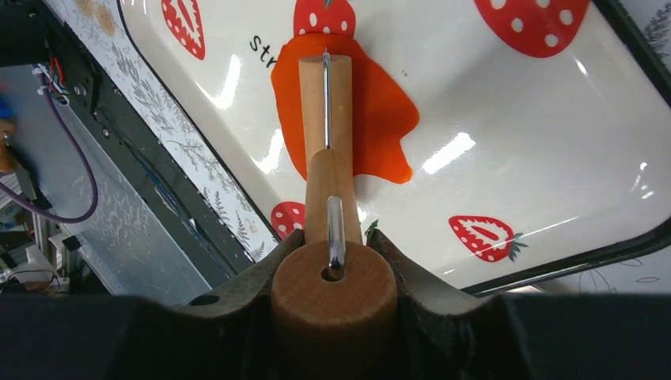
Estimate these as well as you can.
**Question:** i need the depth for the spot at pixel (479, 224)
Round it.
**Answer:** 21 centimeters

**Question:** i need the depth for the spot at pixel (651, 202)
Round it.
**Answer:** 16 centimeters

**Question:** i need the depth for the spot at pixel (544, 59)
Round it.
**Answer:** 16 centimeters

**Question:** i need the depth for the spot at pixel (131, 234)
Round it.
**Answer:** 53 centimeters

**Question:** i need the depth for the spot at pixel (398, 290)
Round it.
**Answer:** 8 centimeters

**Question:** i need the depth for the spot at pixel (412, 237)
Round it.
**Answer:** 24 centimeters

